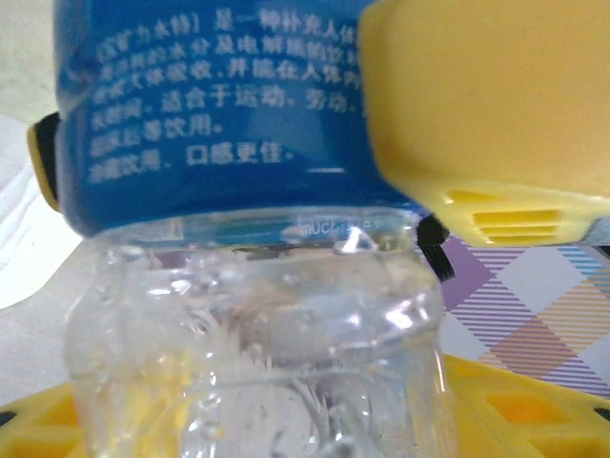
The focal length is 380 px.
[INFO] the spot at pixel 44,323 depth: 0.38 meters
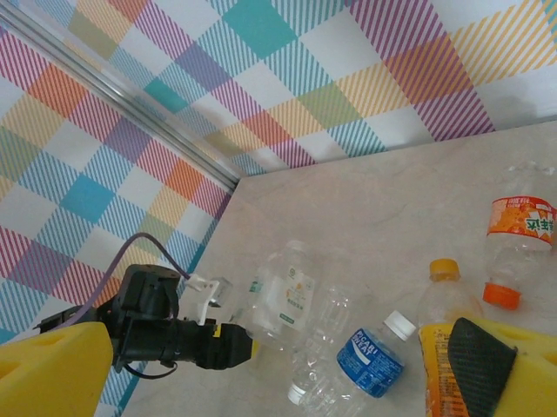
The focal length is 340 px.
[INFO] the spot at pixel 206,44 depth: 0.57 meters
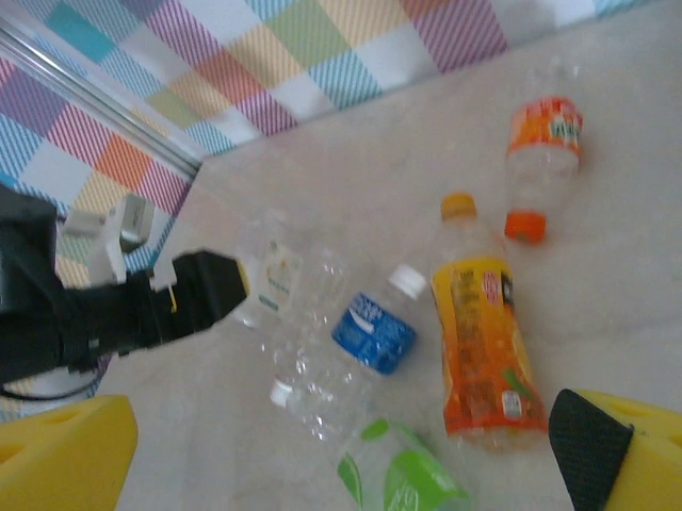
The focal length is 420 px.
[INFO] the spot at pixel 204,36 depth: 0.59 meters
